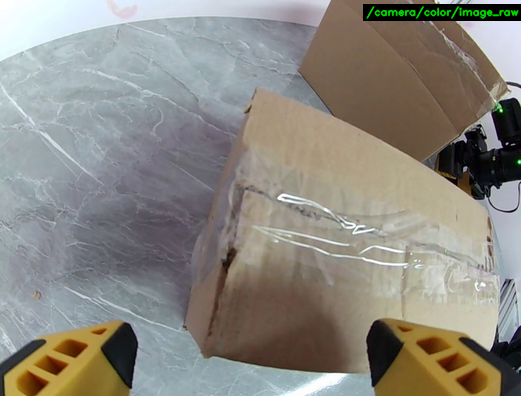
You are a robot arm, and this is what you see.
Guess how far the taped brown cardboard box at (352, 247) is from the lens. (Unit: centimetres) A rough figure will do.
12 cm.

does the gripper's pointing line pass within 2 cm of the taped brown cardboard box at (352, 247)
No.

